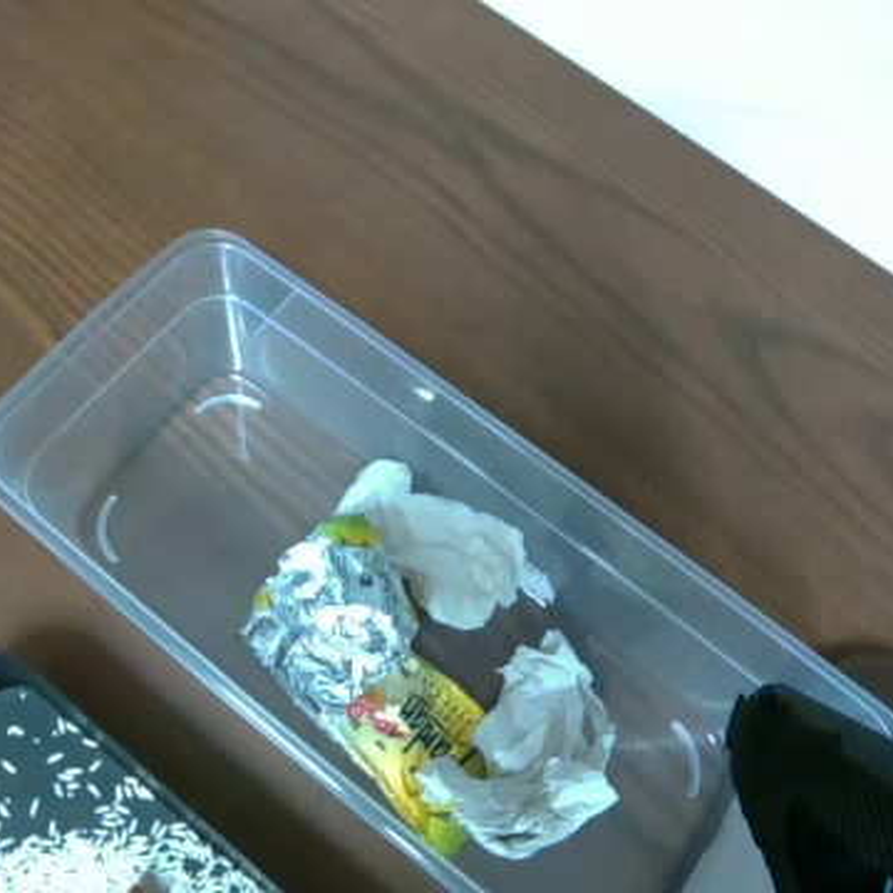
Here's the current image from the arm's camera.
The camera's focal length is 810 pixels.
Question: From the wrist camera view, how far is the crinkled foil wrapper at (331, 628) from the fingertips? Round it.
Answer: 0.22 m

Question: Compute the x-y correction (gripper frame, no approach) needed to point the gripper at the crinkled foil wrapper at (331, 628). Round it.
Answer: left by 0.01 m, down by 0.13 m

